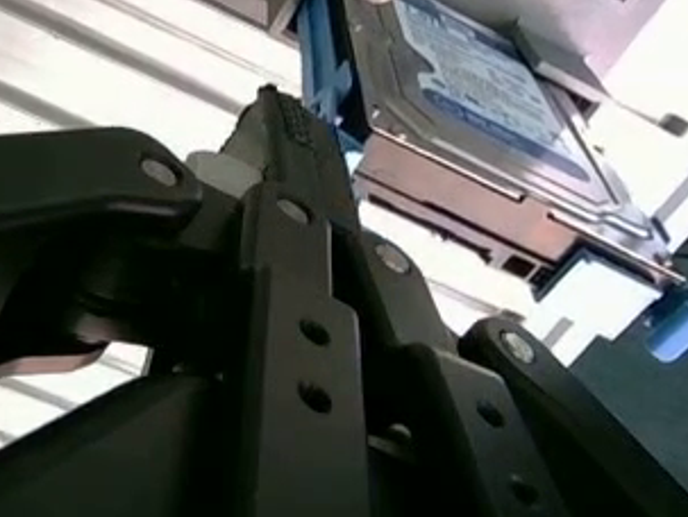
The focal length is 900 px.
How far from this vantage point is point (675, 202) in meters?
0.428

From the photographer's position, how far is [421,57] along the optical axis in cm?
28.0

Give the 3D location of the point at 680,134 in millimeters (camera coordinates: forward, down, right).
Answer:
(407, -54, 143)

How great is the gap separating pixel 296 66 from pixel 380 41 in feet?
0.344

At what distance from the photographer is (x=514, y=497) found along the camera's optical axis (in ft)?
0.284

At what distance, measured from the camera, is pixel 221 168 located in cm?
13.6

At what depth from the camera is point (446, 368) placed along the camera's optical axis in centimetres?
10.2

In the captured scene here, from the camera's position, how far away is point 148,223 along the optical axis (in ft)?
0.348

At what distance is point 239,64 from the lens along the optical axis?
371mm

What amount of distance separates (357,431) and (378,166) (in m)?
0.147

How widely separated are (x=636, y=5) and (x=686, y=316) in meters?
0.160

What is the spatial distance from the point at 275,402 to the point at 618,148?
0.355 meters

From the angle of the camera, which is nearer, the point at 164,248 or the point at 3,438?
the point at 164,248

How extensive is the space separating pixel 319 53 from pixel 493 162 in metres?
0.067

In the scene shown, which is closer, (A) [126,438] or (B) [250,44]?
(A) [126,438]

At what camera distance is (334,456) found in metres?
0.080

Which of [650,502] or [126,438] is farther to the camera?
[650,502]

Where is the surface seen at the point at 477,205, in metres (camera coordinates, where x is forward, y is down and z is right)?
(0.236, -0.014, 0.033)

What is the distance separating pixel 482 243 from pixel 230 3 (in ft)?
0.547

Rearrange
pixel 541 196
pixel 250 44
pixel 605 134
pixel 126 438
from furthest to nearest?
pixel 605 134 > pixel 250 44 > pixel 541 196 > pixel 126 438

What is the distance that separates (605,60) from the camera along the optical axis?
0.375 metres

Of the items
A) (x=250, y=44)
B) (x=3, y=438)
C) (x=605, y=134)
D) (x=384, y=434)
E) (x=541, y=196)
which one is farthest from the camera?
(x=3, y=438)

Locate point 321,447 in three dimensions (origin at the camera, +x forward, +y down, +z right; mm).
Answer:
(80, 16, -2)
